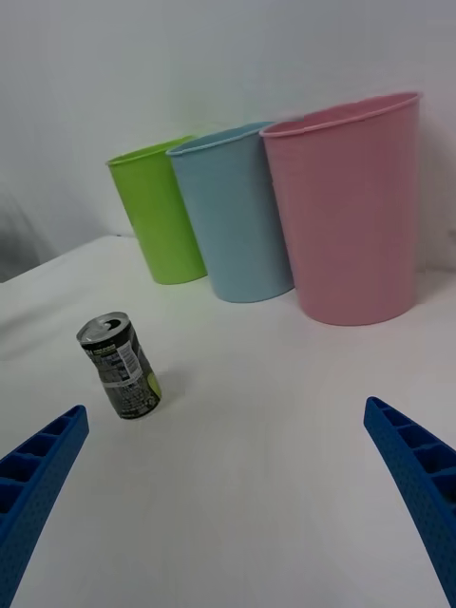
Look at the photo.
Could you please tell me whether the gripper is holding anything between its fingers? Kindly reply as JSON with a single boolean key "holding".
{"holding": false}
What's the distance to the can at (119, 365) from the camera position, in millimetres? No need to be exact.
~356 mm
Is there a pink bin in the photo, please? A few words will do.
Yes, there is.
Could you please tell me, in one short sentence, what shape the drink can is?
The drink can is cylindrical.
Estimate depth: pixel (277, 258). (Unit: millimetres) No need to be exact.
~511 mm
